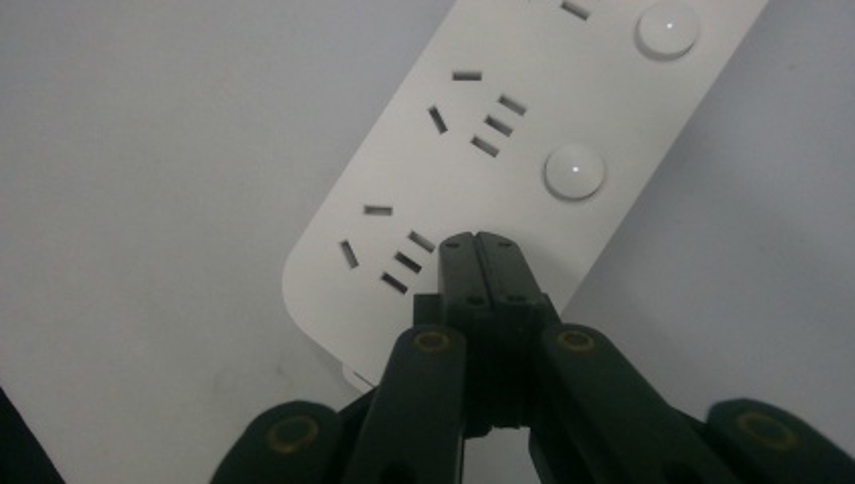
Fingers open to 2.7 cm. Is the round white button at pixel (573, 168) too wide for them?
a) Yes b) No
b) No

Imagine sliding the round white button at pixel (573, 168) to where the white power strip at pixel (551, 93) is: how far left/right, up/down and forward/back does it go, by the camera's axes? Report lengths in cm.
Left by 0.4 cm; up by 2.0 cm; forward by 0.3 cm

